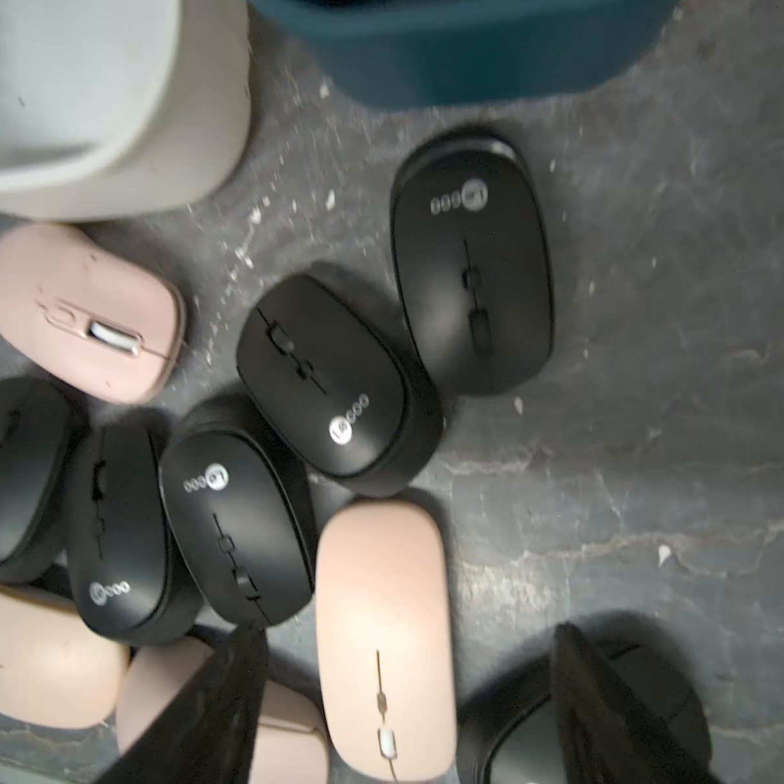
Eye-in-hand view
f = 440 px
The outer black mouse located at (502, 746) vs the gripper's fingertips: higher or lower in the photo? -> lower
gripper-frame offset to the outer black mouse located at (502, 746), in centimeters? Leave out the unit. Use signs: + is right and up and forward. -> (3.4, -10.1, 3.2)
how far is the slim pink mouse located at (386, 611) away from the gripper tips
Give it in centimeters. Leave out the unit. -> 9.1
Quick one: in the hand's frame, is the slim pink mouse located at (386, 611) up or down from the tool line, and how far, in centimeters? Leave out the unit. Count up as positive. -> -6.7
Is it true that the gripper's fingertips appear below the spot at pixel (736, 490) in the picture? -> yes
